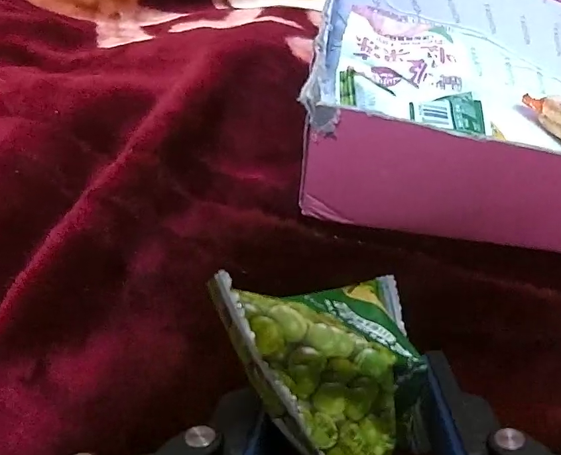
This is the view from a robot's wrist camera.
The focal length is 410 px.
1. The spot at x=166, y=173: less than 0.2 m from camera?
yes
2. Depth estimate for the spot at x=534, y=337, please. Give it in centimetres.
approx. 11.7 cm
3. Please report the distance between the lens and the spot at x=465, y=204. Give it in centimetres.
approx. 12.8 cm
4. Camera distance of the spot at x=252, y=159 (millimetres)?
approx. 163 mm
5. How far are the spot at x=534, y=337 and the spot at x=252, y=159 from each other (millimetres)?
approx. 127 mm
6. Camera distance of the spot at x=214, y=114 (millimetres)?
approx. 170 mm
